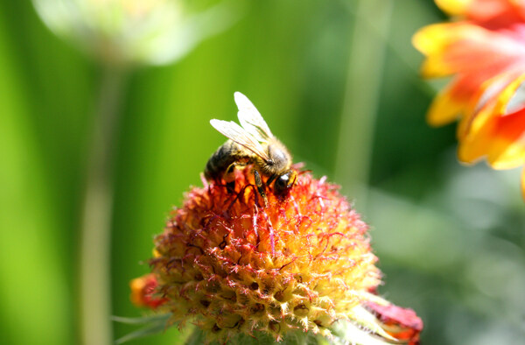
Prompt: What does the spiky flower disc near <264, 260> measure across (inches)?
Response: The true width of the spiky flower disc near <264, 260> is 1.1 inches.

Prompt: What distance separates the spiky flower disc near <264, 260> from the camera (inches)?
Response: In camera coordinates, the spiky flower disc near <264, 260> has a depth of 4.9 inches.

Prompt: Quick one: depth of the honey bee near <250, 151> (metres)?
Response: The z-distance from the camera to the honey bee near <250, 151> is 0.131 metres.

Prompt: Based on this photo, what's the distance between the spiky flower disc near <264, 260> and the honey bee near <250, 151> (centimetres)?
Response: A straight line from the spiky flower disc near <264, 260> to the honey bee near <250, 151> would be 1.6 centimetres long.

